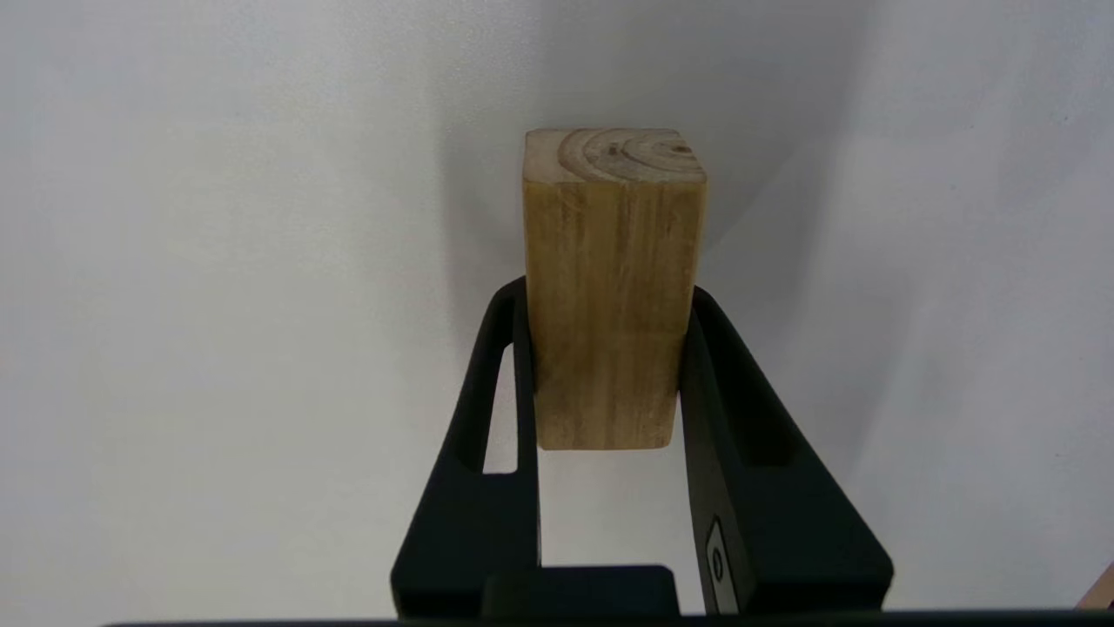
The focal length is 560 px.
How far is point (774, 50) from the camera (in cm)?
10.5
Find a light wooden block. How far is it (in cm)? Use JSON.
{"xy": [608, 287], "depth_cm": 9.5}
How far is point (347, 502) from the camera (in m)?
0.174
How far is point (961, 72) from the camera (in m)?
0.106
